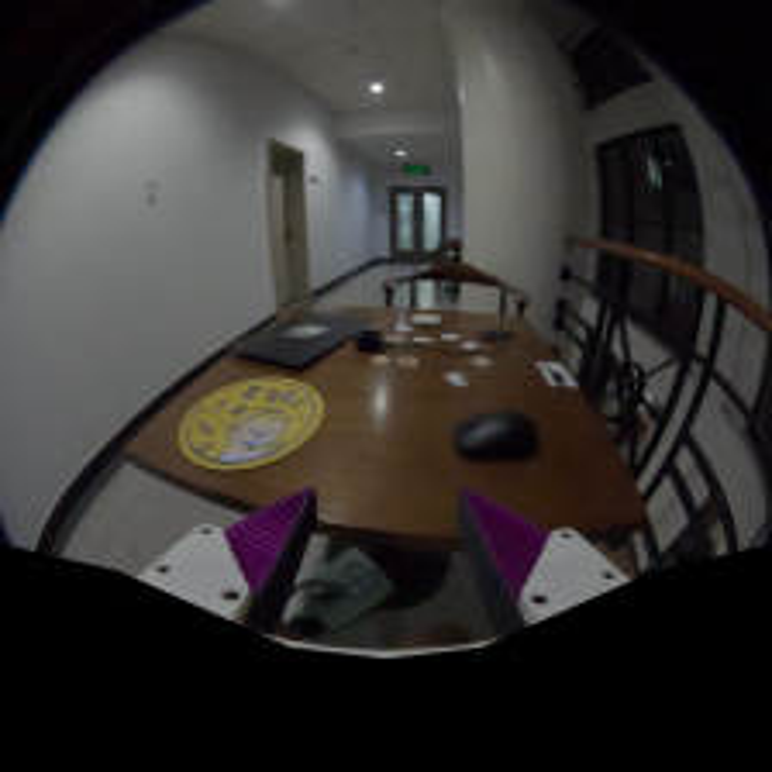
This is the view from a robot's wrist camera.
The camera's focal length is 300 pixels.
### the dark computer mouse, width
Approx. 5.7 cm

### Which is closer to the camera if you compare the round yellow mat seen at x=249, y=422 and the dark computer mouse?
The dark computer mouse

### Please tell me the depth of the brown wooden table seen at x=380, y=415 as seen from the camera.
Approx. 41.0 cm

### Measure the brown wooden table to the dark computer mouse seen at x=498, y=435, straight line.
Approx. 16.0 cm

